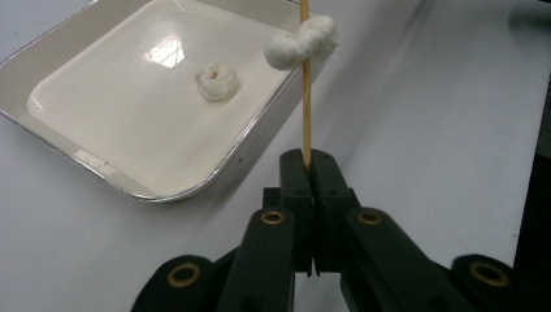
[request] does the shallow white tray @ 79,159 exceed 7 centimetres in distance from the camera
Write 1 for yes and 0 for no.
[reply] 1
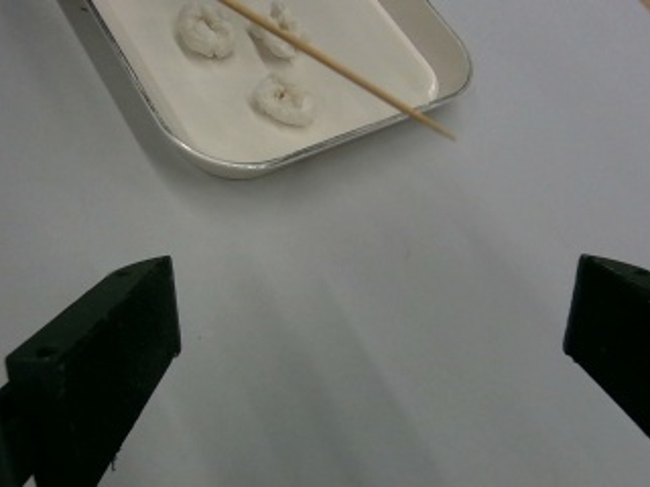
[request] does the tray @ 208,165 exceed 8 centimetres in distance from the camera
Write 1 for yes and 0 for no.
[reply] 1
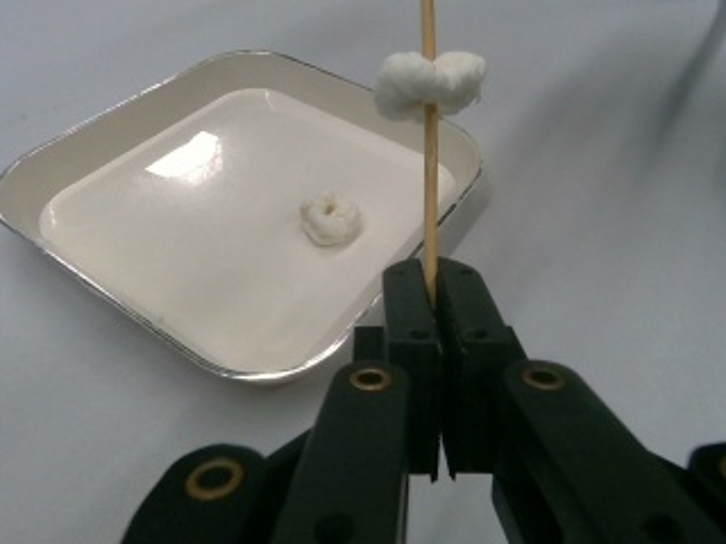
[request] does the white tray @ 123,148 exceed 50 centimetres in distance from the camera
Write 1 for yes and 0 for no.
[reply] 0
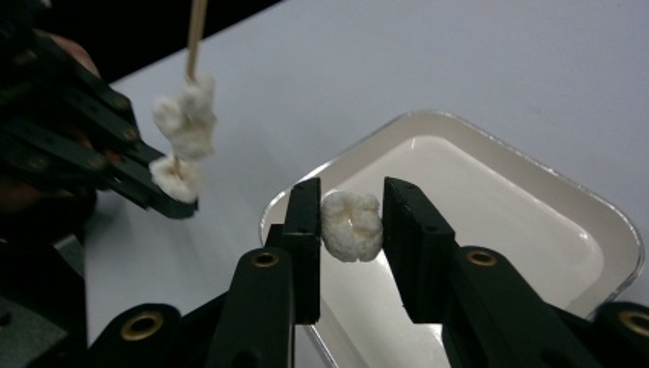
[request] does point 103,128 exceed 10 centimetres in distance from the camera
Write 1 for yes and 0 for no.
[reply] 1
